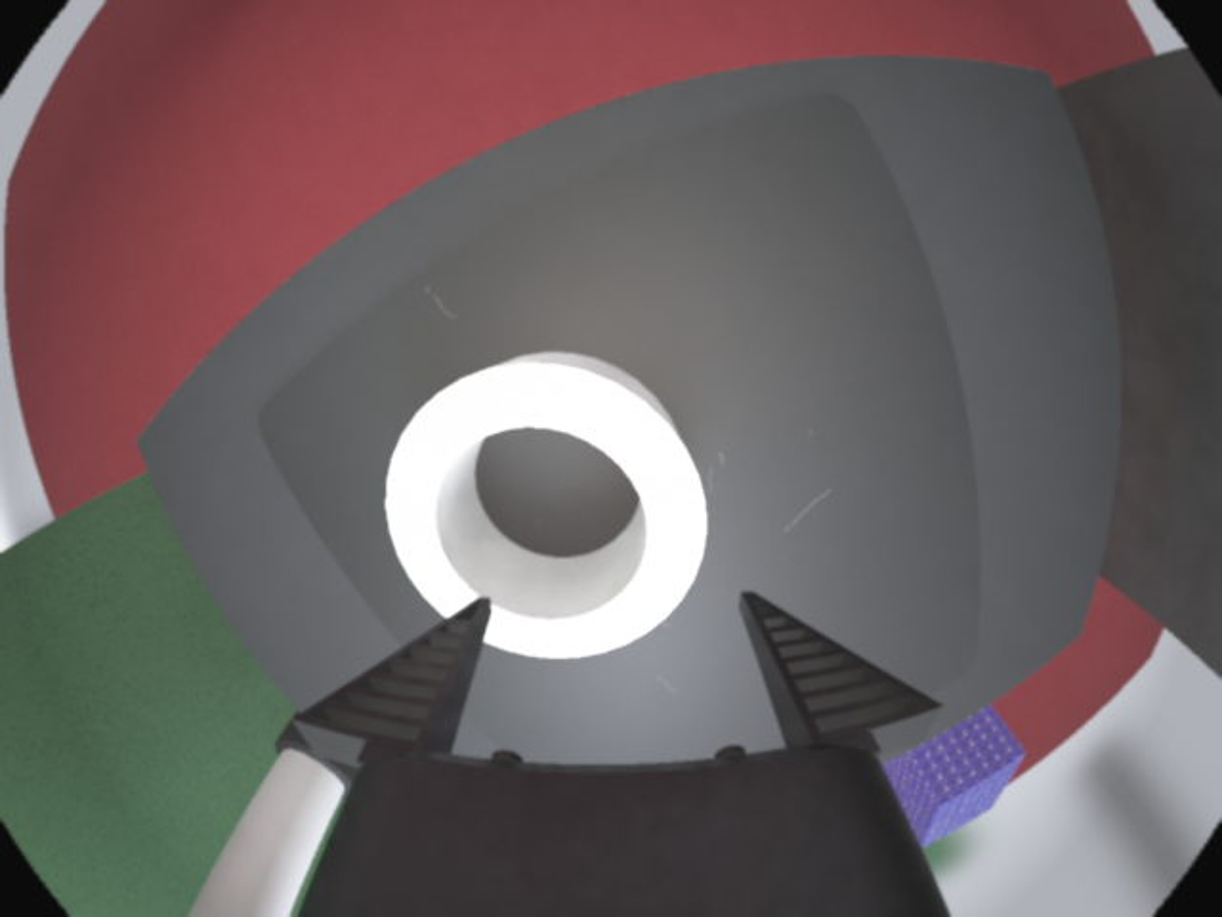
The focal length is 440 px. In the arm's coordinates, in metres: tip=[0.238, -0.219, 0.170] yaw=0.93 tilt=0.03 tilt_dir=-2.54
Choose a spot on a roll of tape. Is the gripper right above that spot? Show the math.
Roll of tape: at (512, 574)
Where the gripper would land: (618, 495)
Gap right in the picture ≈ -0.045 m
Gap up in the picture ≈ -0.028 m
Picture right, in the arm's axes = (cos(yaw), sin(yaw)) = (cos(0.93), sin(0.93)) = (0.598, 0.802)
Picture up, in the arm's axes = (-sin(yaw), cos(yaw)) = (-0.802, 0.598)
Move = gap right · picture right + gap up · picture up = -0.045 · (0.598, 0.802) + (-0.028) · (-0.802, 0.598) = (-0.004, -0.053) m
Target = tip + move = (0.238, -0.219) + (-0.004, -0.053) = (0.234, -0.272) m
Length of the move = √((-0.004)² + (-0.053)²) = 0.053 m
Lined up (within 0.02 m)? 0.053 ≥ 0.02, so no
